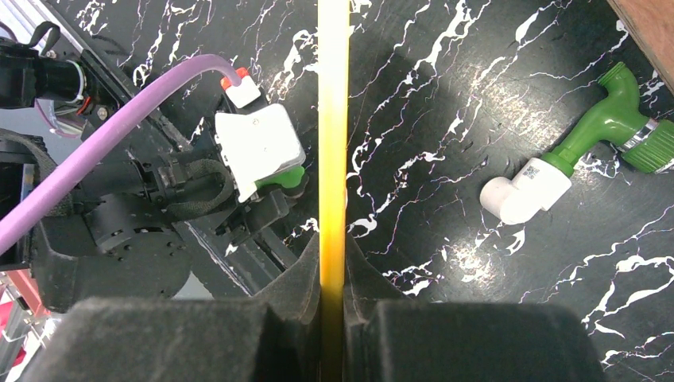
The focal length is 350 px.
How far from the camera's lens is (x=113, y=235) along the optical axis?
18.5 cm

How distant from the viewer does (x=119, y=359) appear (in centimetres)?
3.1

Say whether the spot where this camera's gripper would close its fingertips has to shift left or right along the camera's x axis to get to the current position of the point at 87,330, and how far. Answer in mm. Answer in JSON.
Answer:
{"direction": "left", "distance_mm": 16}

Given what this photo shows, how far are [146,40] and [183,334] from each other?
57.0 cm

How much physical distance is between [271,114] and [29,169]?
14.4 cm

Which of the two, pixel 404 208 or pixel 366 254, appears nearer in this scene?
pixel 404 208

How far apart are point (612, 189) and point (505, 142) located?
96mm

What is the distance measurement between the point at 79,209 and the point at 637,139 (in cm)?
38.9

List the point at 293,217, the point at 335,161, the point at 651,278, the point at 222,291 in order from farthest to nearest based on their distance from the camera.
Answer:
the point at 222,291
the point at 293,217
the point at 651,278
the point at 335,161

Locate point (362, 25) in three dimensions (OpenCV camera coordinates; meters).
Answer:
(0.026, -0.178, 0.360)

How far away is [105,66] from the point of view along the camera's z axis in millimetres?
526

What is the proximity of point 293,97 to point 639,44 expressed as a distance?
0.32m

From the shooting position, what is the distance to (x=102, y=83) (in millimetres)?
533

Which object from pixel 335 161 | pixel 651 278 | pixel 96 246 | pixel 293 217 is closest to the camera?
pixel 335 161

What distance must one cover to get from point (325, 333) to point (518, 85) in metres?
0.31

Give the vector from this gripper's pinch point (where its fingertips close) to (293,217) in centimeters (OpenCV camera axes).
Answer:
(-4.6, 1.1, 27.8)

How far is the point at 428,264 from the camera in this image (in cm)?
36.8

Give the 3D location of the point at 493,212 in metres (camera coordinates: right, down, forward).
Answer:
(0.141, 0.016, 0.309)

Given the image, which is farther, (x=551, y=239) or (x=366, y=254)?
(x=366, y=254)

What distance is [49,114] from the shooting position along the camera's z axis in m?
0.60

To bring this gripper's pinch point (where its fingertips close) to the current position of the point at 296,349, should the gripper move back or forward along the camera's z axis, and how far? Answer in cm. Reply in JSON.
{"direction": "back", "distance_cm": 9.7}

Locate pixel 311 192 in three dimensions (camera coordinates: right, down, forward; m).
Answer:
(-0.031, -0.002, 0.412)

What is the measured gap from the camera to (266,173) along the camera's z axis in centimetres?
23.7

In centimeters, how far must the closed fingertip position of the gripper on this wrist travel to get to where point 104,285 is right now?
12.1

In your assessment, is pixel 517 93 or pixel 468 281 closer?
pixel 517 93

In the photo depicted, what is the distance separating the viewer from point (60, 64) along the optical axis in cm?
50.1

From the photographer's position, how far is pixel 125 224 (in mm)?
189
